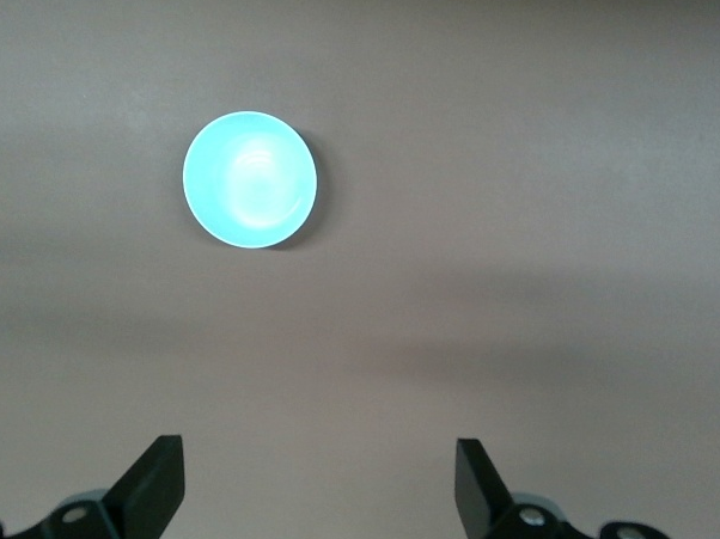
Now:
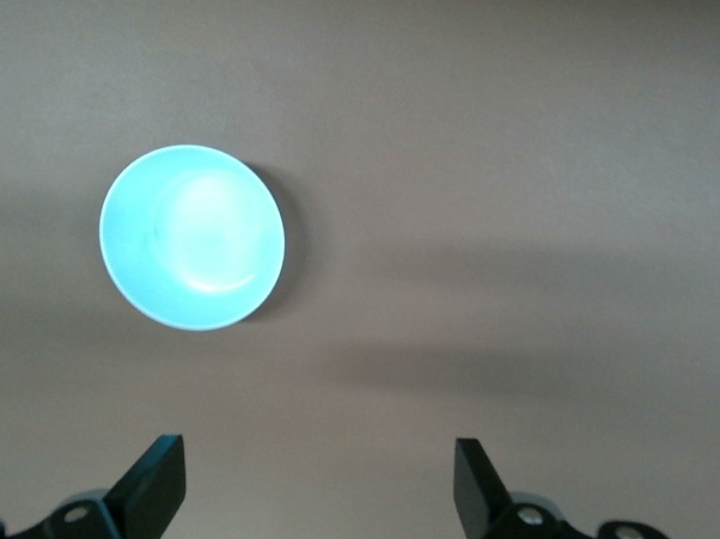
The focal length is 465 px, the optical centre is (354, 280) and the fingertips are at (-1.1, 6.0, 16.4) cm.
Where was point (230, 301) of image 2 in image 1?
[271, 231]
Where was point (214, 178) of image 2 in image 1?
[265, 142]
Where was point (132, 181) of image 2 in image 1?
[207, 138]
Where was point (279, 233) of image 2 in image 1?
[312, 179]
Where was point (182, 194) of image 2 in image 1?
[240, 154]
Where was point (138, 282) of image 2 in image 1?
[206, 211]
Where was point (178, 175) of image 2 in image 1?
[240, 136]
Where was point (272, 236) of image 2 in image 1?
[305, 182]
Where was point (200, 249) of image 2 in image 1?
[251, 193]
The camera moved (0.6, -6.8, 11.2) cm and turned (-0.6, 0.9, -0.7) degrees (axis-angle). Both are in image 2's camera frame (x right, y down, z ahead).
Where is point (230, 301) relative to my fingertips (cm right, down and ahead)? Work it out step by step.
Match in image 1: (271, 231)
Lens distortion: small
Corrected for the turn = (271, 231) rotated by (0.6, -0.9, 0.7) degrees = (264, 225)
Disparity in y = 225 − 301 = -76 px
Pixels from centre = 225 − 280 = -55 px
Depth = (focal length × move down − pixels from centre × move ahead) / disparity = (465 × (-6.8) − (-55) × 11.2) / (-76) = (-3162 − (-616)) / (-76) = -2546 / (-76) = 33.5 cm
Right of the camera = (x − centre x) × depth / focal length = (230 − 354) × 33.5 / 465 = -8.9 cm
Down from the camera = (y − centre y) × depth / focal length = (301 − 280) × 33.5 / 465 = 1.5 cm
From the fingertips = (right, down, depth) − fingertips = (-8.9, 1.5, 33.5) − (-1.1, 6.0, 16.4) = (-7.8, -4.5, 17.1) cm
Is that point where the fingertips would close? no
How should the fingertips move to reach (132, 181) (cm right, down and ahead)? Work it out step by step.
Match in image 1: (207, 138)
Lens distortion: small
Corrected for the turn = (207, 138) rotated by (0.6, -0.9, 0.7) degrees = (200, 130)
Disparity in x = 200 − 132 = 68 px
Pixels from centre = 200 − 354 = -154 px
Depth = (focal length × move right − pixels from centre × move ahead) / disparity = (465 × 0.6 − (-154) × 11.2) / 68 = (279 − (-1724.8)) / 68 = 2003.8 / 68 = 29.5 cm
Right of the camera ≈ -14.2 cm
Down from the camera ≈ -6.3 cm
From the fingertips = (right, down, depth) − fingertips = (-14.2, -6.3, 29.5) − (-1.1, 6.0, 16.4) = (-13.1, -12.3, 13.1) cm
Is that point where the fingertips would close? no
